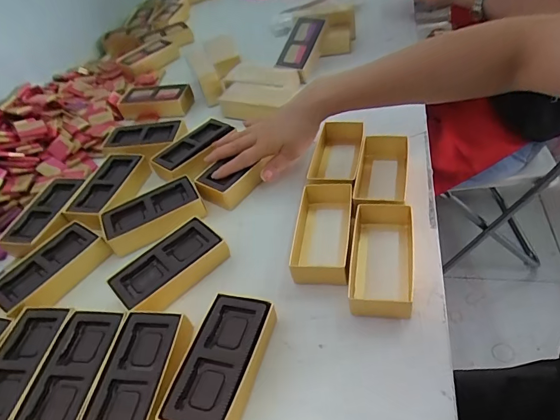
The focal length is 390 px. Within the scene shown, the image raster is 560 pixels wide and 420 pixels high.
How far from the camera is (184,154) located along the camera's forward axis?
53.3cm

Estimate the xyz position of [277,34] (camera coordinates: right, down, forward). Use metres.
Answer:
(-0.005, -0.374, 0.827)

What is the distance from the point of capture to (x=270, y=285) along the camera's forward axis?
1.548 ft

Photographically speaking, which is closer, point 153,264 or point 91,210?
point 153,264

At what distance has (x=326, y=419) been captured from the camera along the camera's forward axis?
30.5 centimetres

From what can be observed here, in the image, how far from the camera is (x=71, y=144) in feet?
1.99

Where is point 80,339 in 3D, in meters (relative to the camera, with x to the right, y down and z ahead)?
(-0.184, 0.120, 0.369)

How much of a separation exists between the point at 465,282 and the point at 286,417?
3.300 feet

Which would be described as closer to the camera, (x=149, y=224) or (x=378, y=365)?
(x=378, y=365)

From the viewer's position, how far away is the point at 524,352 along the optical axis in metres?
0.97

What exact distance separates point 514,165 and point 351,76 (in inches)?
22.03

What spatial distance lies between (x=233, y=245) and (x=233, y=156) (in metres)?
0.12

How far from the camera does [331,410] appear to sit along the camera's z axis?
0.31m

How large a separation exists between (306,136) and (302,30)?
1.263 ft

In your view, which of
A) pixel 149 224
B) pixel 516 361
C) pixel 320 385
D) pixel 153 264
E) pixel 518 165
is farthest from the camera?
pixel 516 361

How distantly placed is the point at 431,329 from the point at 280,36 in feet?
2.28

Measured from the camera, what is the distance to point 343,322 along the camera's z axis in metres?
0.36

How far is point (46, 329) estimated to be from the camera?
38.4 centimetres

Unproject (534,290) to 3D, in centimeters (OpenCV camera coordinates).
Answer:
(74.1, 23.5, 108.4)

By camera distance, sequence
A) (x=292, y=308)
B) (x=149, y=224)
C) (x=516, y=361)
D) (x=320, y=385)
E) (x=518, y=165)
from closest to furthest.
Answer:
(x=320, y=385) → (x=292, y=308) → (x=149, y=224) → (x=518, y=165) → (x=516, y=361)

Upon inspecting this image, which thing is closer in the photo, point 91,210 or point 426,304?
point 426,304

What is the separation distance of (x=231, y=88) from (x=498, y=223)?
2.341 ft

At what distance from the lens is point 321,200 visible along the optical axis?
1.511 feet
